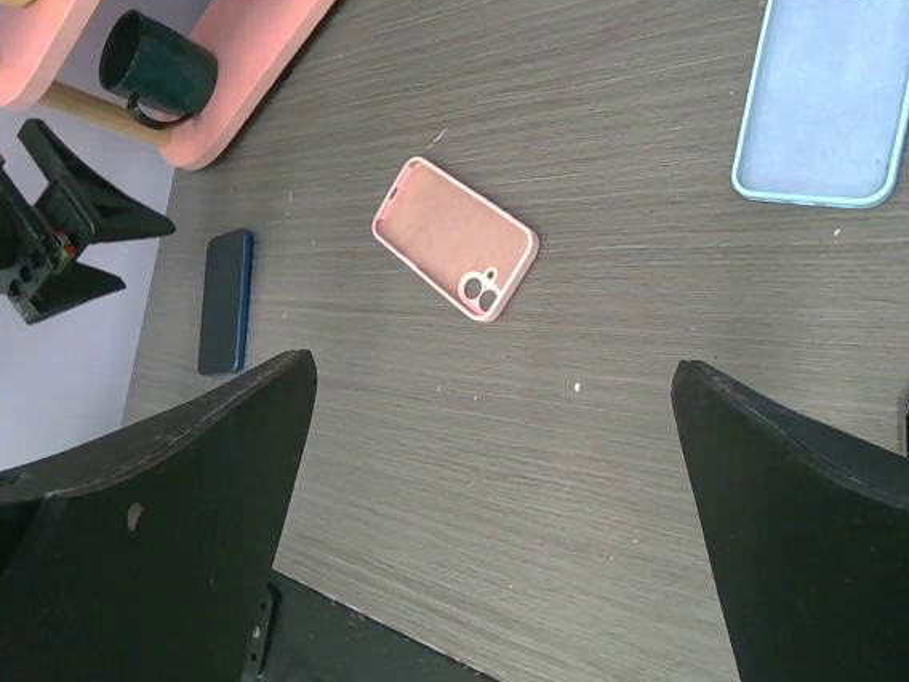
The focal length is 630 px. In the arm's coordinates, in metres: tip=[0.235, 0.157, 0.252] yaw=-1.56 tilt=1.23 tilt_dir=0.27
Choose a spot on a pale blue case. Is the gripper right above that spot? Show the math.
Pale blue case: pixel (836, 72)
Going straight down, the gripper lands at: (754, 426)
Error right in the image ~ 0.065 m
Error up in the image ~ 0.188 m
Image right, in the arm's axes = (cos(yaw), sin(yaw)) = (cos(-1.56), sin(-1.56)) = (0.011, -1.000)
Image up, in the arm's axes = (-sin(yaw), cos(yaw)) = (1.000, 0.011)
Move = error right * image right + error up * image up = 0.065 * (0.011, -1.000) + 0.188 * (1.000, 0.011) = (0.189, -0.063) m
New position = tip + move = (0.235, 0.157) + (0.189, -0.063) = (0.424, 0.094) m
Distance to move = sqrt(0.189**2 + (-0.063)**2) = 0.199 m
Lined up (within 0.02 m)? 0.199 >= 0.02, so no
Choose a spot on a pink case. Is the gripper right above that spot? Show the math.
Pink case: pixel (464, 245)
Going straight down, the gripper lands at: (754, 426)
Error right in the image ~ -0.192 m
Error up in the image ~ 0.139 m
Image right, in the arm's axes = (cos(yaw), sin(yaw)) = (cos(-1.56), sin(-1.56)) = (0.011, -1.000)
Image up, in the arm's axes = (-sin(yaw), cos(yaw)) = (1.000, 0.011)
Move = error right * image right + error up * image up = -0.192 * (0.011, -1.000) + 0.139 * (1.000, 0.011) = (0.137, 0.194) m
New position = tip + move = (0.235, 0.157) + (0.137, 0.194) = (0.372, 0.351) m
Distance to move = sqrt(0.137**2 + 0.194**2) = 0.237 m
Lined up (within 0.02 m)? 0.237 >= 0.02, so no
